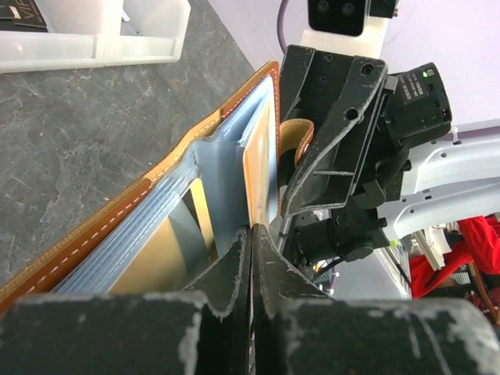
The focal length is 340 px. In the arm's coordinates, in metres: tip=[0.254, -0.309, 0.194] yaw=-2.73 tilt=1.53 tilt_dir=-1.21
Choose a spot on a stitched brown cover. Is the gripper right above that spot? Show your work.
Stitched brown cover: at (37, 279)
Where the gripper would land: (65, 310)
Offset right in the image ≈ -0.076 m
Offset up in the image ≈ -0.044 m (as if seen from straight overhead; perspective puts the point's pixel above the landing spot)
Image right, in the arm's axes = (cos(yaw), sin(yaw)) = (cos(-2.73), sin(-2.73)) = (-0.916, -0.400)
Image up, in the arm's axes = (-sin(yaw), cos(yaw)) = (0.400, -0.916)
Move = offset right * image right + offset up * image up = -0.076 * (-0.916, -0.400) + (-0.044) * (0.400, -0.916) = (0.052, 0.071) m
Goal = tip + move = (0.254, -0.309) + (0.052, 0.071) = (0.306, -0.238) m
Distance to move = sqrt(0.052^2 + 0.071^2) = 0.088 m
Lined up (within 0.02 m)? 0.088 >= 0.02, so no
